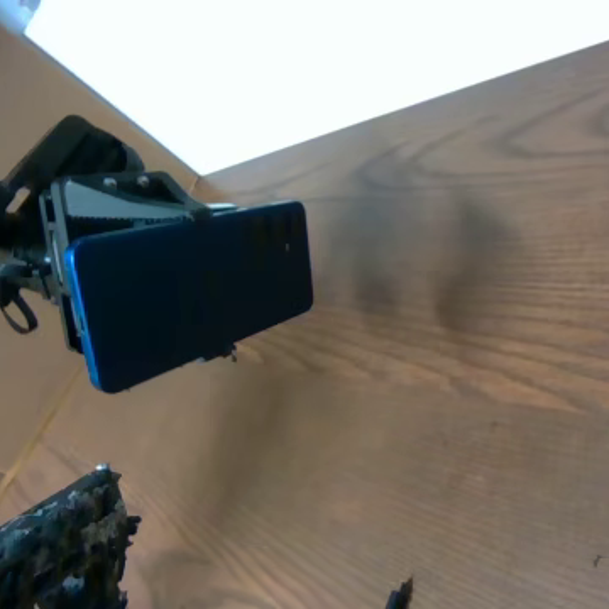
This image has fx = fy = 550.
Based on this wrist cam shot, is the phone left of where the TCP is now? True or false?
True
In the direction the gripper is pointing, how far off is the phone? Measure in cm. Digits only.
17.3
